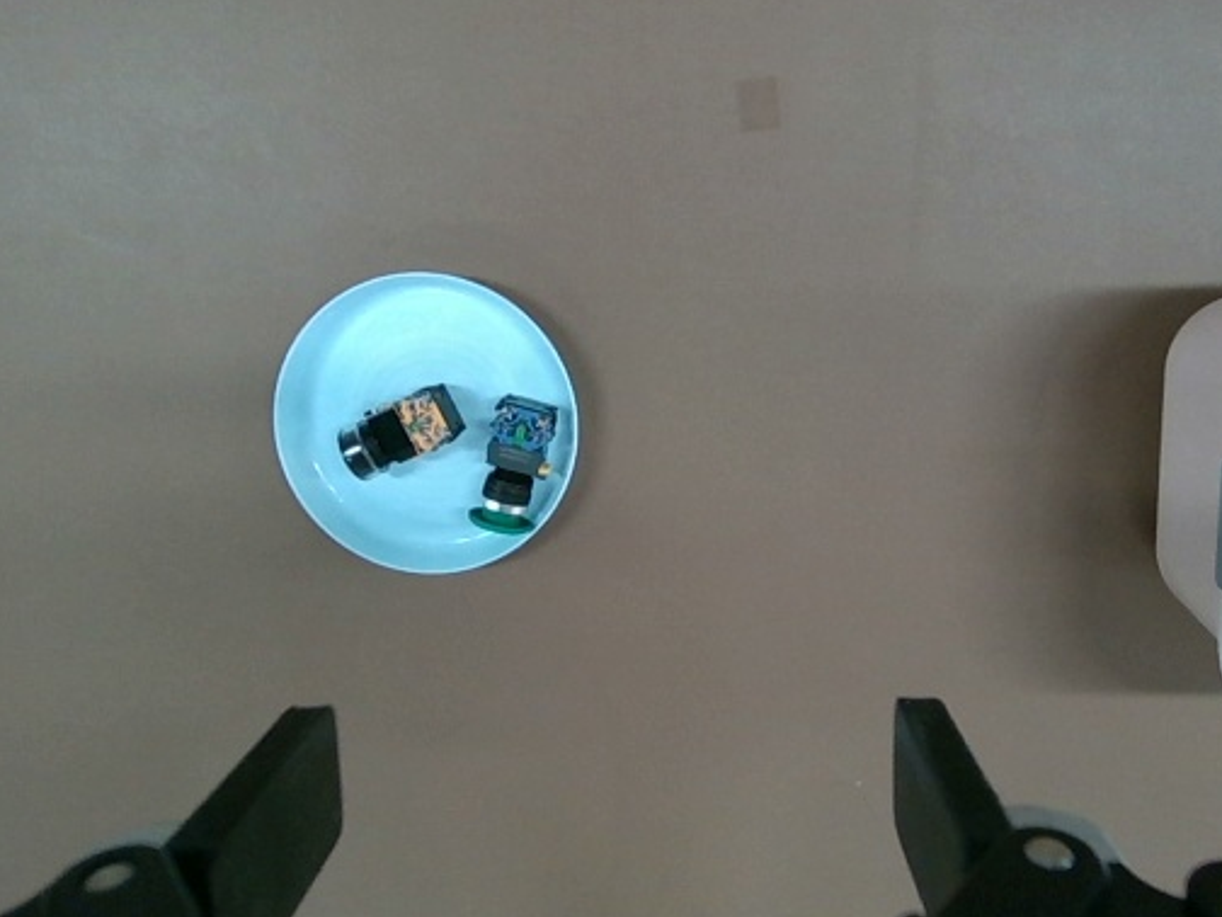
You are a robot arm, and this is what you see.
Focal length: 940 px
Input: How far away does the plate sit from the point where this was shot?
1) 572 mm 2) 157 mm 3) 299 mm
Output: 1)
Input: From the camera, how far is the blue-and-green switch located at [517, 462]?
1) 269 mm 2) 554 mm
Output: 2)
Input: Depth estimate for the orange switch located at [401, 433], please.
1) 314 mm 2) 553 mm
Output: 2)
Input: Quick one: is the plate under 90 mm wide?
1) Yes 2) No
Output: 2)
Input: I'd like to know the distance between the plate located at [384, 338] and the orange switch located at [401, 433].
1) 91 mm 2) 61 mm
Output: 2)
